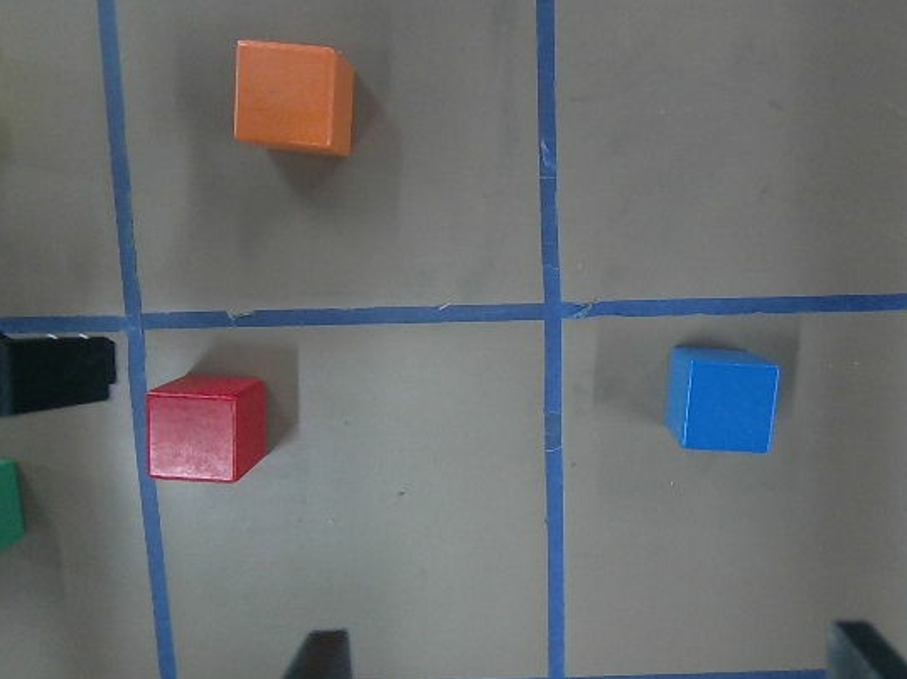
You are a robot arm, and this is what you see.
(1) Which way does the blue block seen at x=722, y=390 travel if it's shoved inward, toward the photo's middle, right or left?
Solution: left
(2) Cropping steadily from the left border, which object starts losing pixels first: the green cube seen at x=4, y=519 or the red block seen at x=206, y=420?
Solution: the green cube
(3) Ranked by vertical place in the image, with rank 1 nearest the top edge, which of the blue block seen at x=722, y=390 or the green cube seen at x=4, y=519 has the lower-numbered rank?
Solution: the blue block
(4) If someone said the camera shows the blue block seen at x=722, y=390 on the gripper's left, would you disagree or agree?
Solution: disagree
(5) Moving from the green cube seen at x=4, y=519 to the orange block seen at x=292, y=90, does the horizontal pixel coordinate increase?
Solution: yes
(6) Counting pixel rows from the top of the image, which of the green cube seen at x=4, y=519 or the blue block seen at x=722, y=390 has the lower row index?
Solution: the blue block
